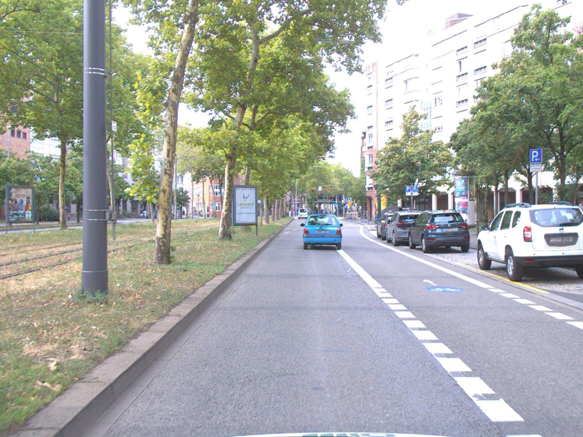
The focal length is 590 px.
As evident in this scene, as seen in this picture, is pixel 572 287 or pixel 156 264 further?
pixel 156 264

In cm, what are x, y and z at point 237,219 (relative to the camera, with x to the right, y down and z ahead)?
(-274, 4, 3007)

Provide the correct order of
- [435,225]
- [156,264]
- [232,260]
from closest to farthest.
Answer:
[156,264] → [232,260] → [435,225]

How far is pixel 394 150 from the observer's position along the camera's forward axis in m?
47.7

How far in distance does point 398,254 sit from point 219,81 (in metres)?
10.1

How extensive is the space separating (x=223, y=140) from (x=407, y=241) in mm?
9675

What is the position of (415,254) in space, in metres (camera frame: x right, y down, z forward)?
(4.54, 1.26, 21.34)

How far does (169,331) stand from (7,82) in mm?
27168

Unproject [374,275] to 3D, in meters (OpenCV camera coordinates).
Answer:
(2.02, 1.31, 14.20)

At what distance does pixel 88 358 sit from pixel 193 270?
7.23 meters

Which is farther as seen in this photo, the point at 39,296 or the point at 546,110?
the point at 546,110

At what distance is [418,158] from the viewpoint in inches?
1896

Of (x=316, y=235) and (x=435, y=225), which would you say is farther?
(x=316, y=235)

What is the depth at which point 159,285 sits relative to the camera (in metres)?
10.2

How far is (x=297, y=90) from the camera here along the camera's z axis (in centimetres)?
3304

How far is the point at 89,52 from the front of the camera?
29.4ft

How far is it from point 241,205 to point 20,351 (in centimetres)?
2487

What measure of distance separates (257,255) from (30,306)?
11455 mm

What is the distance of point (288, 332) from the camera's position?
24.3 ft

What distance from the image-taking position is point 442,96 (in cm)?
6620

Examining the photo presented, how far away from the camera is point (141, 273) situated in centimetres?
1219

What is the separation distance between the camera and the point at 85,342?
5862 mm

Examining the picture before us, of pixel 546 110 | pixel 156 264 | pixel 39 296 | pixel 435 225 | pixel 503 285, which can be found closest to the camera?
pixel 39 296
